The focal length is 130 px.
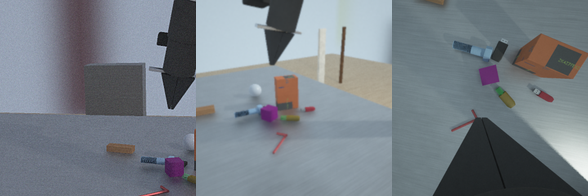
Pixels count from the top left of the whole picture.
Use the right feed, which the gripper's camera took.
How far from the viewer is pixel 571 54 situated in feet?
0.588

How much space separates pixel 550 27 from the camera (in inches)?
10.31

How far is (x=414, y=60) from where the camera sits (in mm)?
253

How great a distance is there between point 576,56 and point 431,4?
0.873 feet

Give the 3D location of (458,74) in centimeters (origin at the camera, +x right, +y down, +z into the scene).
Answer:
(-7.1, -5.2, 26.5)

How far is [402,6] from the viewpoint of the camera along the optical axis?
0.233 m

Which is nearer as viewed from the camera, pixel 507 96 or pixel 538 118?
pixel 507 96

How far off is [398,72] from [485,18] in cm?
22.2

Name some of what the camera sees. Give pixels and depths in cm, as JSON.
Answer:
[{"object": "cube", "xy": [488, 75], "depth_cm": 23.8}, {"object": "box", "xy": [550, 58], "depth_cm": 17.8}, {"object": "bolt", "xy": [474, 49], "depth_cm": 24.0}, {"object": "plug", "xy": [505, 97], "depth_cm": 26.9}, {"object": "hex key", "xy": [466, 123], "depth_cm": 28.1}]

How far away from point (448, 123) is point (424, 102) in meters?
0.076

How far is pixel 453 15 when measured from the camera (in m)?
0.244

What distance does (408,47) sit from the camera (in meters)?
0.248

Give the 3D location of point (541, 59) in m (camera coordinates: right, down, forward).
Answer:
(0.062, -0.049, 0.178)

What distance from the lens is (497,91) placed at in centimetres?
26.8

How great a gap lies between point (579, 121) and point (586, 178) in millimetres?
131

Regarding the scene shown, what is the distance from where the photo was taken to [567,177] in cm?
32.0
